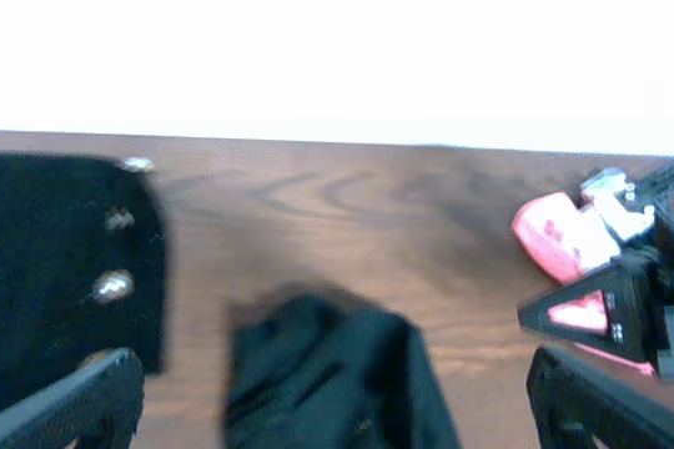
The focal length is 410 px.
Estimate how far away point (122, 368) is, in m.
0.086
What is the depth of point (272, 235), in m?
0.491
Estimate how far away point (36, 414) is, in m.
0.066
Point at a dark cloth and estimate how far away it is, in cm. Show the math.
Location: (333, 391)
Edge pixels: (234, 371), (432, 371)
Apparent span = 432 - 234 = 198 px
Real span ≈ 18.4 cm
Distance from the camera = focal length · real span / apparent span = 410 · 18.4 / 198 = 38.1 cm
